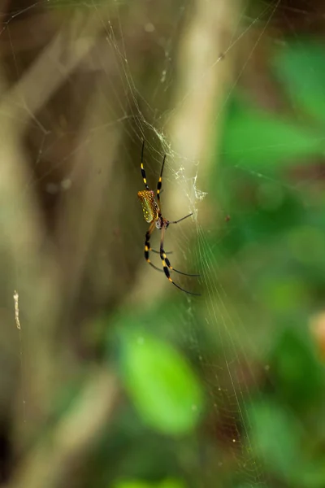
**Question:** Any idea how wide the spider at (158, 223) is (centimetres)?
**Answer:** About 3.4 cm

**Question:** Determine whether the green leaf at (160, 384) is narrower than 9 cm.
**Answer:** Yes

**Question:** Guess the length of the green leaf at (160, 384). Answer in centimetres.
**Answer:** About 8.1 cm

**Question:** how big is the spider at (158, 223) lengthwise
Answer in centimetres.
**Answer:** About 10.5 cm

